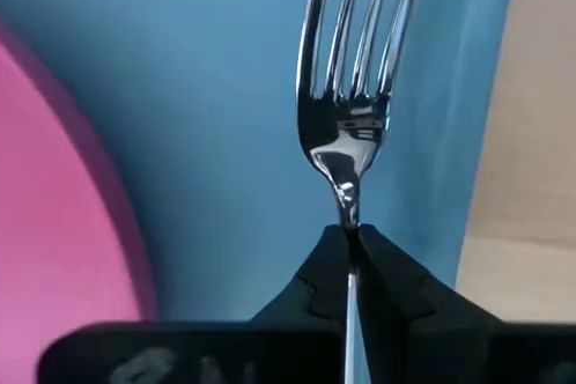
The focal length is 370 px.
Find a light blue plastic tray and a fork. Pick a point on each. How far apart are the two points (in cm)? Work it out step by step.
Light blue plastic tray: pixel (167, 43), depth ≈ 12.1 cm
Fork: pixel (344, 118), depth ≈ 10.3 cm
Gap across the image ≈ 6.2 cm
Depth gap = 12.1 − 10.3 = 1.8 cm
Distance = √(gap across the image² + depth gap²) = √(6.2² + 1.8²) = 6.5 cm
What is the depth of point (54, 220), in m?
0.146
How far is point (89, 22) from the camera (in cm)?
12.4
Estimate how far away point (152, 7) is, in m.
0.119
